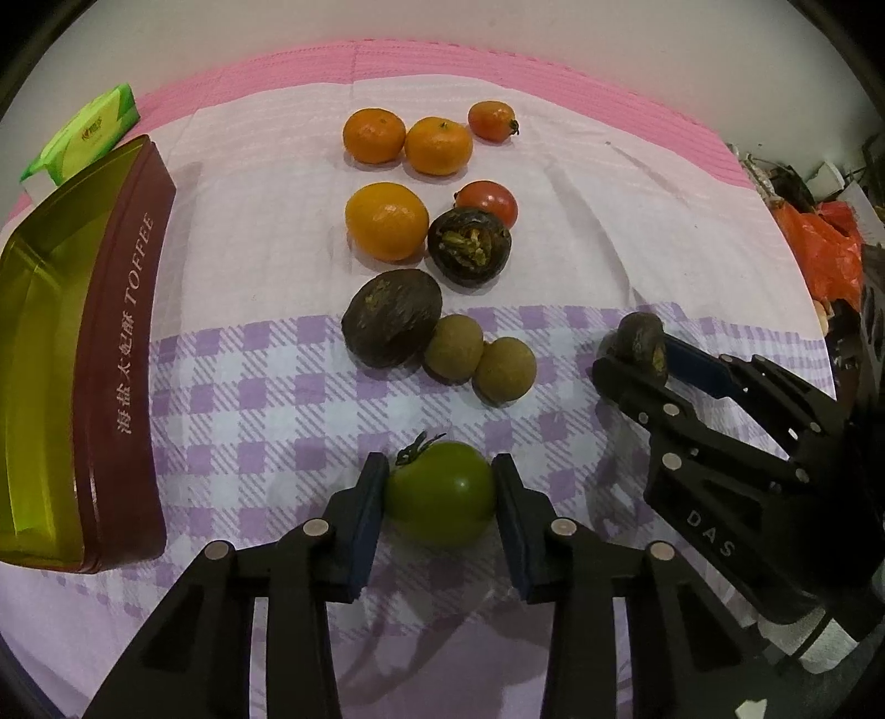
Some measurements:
How wide is the green fruit seen at 453,353, so I know how far to open the claw? Round it. Spell it out.
=> Two centimetres.
